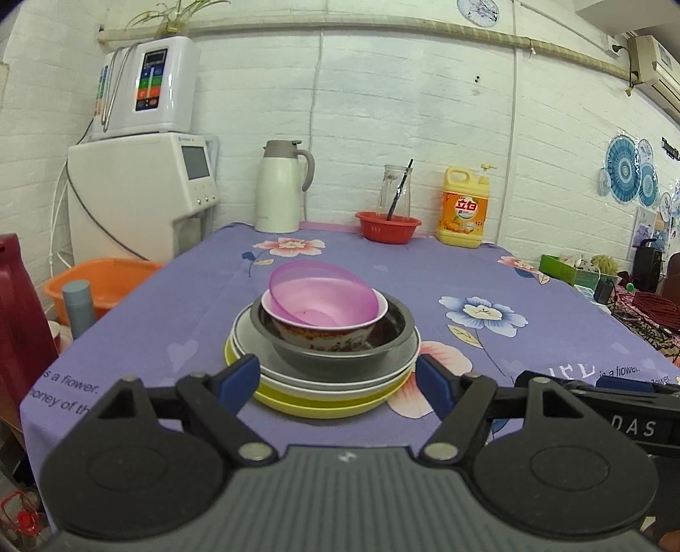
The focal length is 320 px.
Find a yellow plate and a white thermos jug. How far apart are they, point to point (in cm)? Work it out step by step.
Yellow plate: pixel (323, 404), depth: about 22.1 cm
White thermos jug: pixel (281, 187), depth: about 80.1 cm
Difference in the image plane: about 37.8 cm
Depth difference = 80.1 - 22.1 = 58.0 cm
Distance = sqrt(difference in the image plane^2 + depth difference^2) = sqrt(37.8^2 + 58.0^2) = 69.2 cm
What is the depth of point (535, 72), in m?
0.821
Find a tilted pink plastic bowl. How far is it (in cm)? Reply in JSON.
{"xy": [323, 293], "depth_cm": 31.3}
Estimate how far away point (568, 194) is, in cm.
98.8
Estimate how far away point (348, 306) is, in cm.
30.3
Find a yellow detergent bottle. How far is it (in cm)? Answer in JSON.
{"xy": [463, 208], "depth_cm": 87.6}
